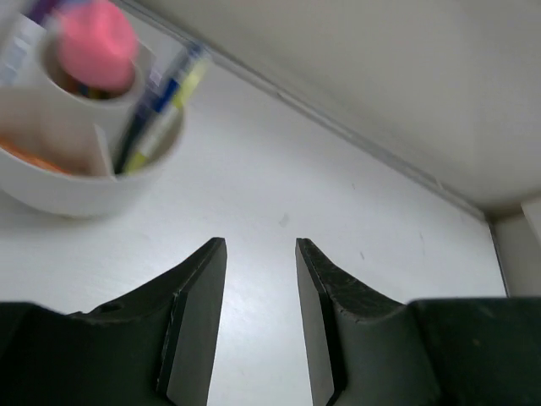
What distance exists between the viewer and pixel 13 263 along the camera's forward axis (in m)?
0.250

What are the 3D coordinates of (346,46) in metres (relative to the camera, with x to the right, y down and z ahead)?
(0.102, -0.224, 0.456)

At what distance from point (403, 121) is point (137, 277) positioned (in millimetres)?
485

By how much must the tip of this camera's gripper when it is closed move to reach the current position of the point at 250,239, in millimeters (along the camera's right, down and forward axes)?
(-20, 20, 228)

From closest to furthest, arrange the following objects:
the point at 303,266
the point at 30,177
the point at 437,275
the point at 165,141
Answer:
the point at 303,266
the point at 30,177
the point at 165,141
the point at 437,275

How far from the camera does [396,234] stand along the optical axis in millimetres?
537

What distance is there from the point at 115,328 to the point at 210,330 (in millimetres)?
71

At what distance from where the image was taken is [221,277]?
0.139 meters

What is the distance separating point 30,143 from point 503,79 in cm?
56.9

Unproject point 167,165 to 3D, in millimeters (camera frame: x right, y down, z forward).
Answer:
(-114, -46, 357)

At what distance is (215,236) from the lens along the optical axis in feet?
1.165

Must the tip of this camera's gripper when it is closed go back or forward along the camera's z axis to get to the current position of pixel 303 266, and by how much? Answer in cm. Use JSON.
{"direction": "back", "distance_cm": 3.6}

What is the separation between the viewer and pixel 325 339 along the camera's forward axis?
0.069 metres

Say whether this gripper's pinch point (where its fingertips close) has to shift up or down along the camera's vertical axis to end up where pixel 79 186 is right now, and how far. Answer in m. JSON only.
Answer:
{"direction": "up", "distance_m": 0.030}

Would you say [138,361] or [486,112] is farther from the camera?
[486,112]

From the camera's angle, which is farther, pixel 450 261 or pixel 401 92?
pixel 450 261

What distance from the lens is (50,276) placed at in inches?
10.23

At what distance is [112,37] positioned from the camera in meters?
0.192

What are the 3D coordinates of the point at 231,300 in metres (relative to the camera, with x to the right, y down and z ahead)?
(-0.042, 0.094, 0.336)

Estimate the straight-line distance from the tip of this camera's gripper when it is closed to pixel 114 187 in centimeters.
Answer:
14.0

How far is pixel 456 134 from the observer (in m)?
0.571

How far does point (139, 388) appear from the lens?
0.061 m

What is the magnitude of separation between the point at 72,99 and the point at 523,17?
19.24 inches

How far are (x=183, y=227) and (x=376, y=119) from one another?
0.396m

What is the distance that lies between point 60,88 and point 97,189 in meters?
0.067

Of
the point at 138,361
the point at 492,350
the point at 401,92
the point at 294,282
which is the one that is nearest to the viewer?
the point at 492,350

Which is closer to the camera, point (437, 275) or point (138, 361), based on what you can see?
point (138, 361)
